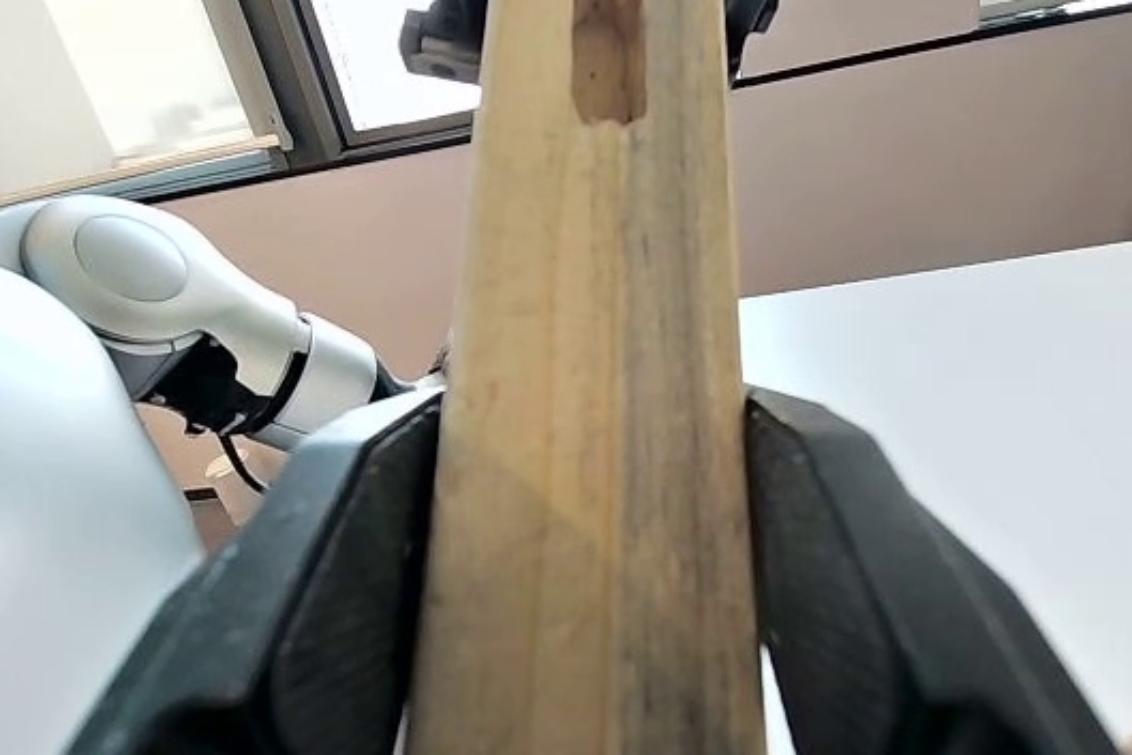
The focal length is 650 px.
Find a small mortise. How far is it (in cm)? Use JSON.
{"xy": [608, 39], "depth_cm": 11.1}
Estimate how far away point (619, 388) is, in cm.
8.8
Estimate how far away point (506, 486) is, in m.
0.083
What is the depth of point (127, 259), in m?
0.286
